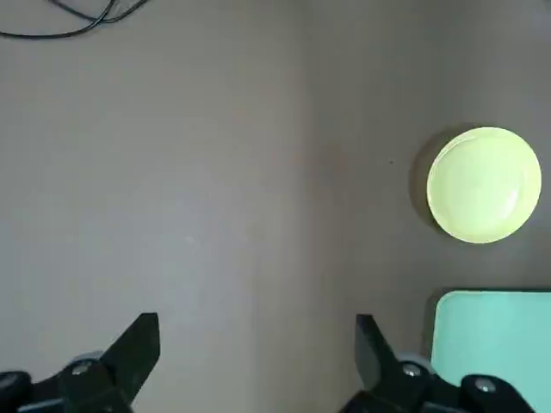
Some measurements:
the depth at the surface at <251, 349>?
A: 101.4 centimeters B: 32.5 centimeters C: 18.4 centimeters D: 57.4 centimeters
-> D
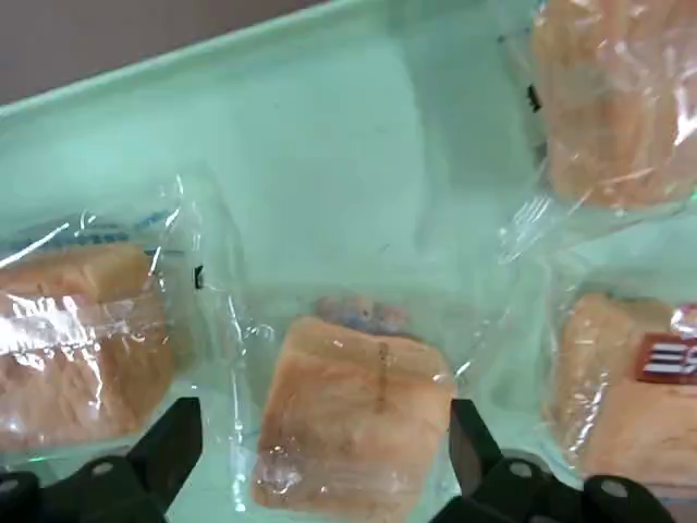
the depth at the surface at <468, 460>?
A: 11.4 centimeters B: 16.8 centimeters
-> A
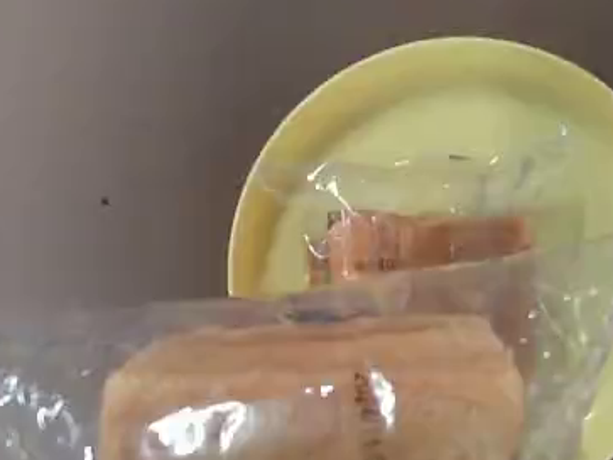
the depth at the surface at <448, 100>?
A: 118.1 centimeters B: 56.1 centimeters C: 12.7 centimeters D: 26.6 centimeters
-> D
